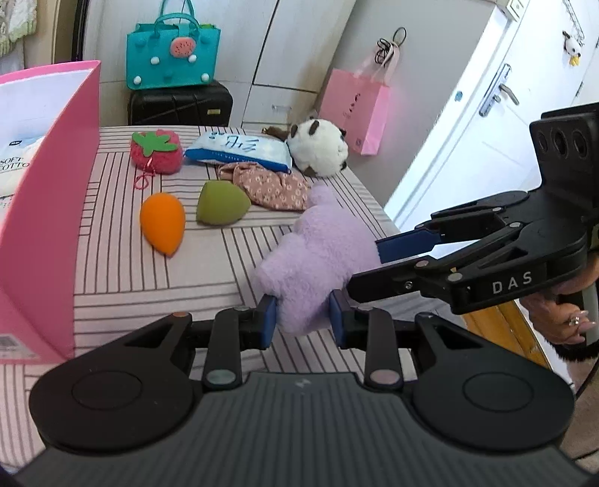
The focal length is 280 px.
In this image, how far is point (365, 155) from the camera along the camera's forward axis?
0.972 m

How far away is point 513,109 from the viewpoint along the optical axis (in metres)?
0.733

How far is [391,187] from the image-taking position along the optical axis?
89.1 cm

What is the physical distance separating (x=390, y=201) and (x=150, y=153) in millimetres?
810

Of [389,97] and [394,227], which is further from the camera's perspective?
[389,97]

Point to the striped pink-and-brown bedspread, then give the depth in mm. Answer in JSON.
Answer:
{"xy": [150, 270], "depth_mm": 189}

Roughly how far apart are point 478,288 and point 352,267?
7.7cm

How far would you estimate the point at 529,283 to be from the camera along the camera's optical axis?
8.8cm

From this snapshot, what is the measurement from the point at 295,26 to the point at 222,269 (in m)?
1.064

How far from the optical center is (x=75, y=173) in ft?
0.563

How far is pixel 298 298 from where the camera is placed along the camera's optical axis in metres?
0.140

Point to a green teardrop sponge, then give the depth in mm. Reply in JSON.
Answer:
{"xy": [221, 202], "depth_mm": 228}

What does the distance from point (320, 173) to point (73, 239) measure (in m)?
0.283

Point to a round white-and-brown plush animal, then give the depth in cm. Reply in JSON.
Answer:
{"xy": [318, 148], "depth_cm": 32.3}

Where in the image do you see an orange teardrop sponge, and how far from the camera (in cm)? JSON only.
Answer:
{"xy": [163, 223], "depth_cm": 19.0}

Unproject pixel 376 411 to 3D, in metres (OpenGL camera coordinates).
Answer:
(0.015, -0.035, -0.045)

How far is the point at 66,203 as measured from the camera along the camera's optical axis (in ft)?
0.487

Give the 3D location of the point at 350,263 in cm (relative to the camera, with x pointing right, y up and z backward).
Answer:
(2.9, -1.9, -16.3)

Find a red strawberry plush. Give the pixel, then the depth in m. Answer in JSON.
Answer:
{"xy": [157, 150], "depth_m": 0.245}

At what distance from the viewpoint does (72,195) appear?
0.165 meters

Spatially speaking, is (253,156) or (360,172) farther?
(360,172)

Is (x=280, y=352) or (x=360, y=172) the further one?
(x=360, y=172)

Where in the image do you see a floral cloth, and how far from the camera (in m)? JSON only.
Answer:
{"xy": [270, 185], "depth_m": 0.275}
